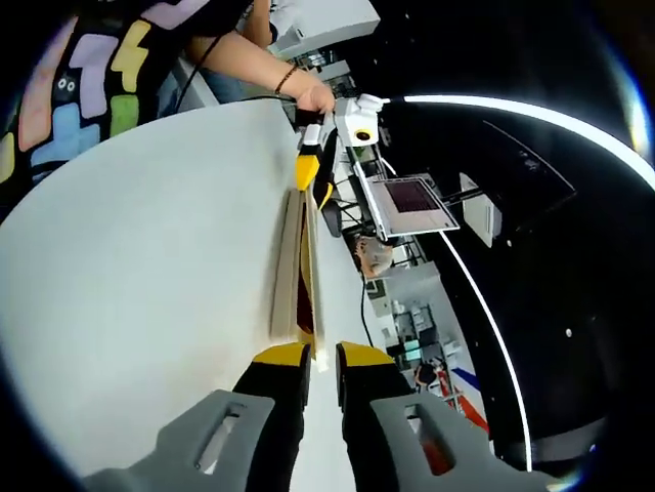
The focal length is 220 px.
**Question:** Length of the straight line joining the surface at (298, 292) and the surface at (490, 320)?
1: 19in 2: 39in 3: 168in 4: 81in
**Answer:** 3

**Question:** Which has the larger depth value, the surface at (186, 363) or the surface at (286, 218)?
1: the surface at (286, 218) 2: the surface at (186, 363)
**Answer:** 1

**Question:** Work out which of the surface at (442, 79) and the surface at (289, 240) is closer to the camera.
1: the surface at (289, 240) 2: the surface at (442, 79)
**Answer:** 1

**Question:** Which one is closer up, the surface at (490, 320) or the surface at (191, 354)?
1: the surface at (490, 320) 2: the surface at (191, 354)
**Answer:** 2

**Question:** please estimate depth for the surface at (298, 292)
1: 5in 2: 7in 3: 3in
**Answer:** 2

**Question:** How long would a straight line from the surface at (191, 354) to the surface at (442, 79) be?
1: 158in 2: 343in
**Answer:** 1

